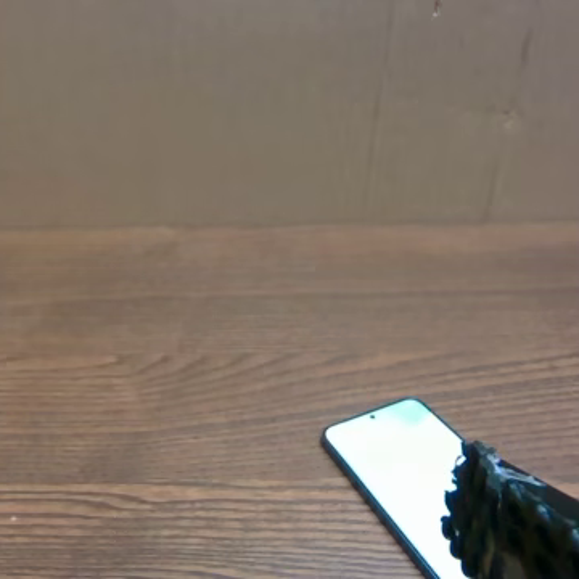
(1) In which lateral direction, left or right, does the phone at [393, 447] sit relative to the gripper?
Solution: It's right for the phone at [393, 447].
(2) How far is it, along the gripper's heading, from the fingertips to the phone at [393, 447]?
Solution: 6.6 in along the approach axis.
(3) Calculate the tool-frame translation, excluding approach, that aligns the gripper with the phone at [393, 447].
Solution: It's 4.2 in to the right and 5.9 in down.
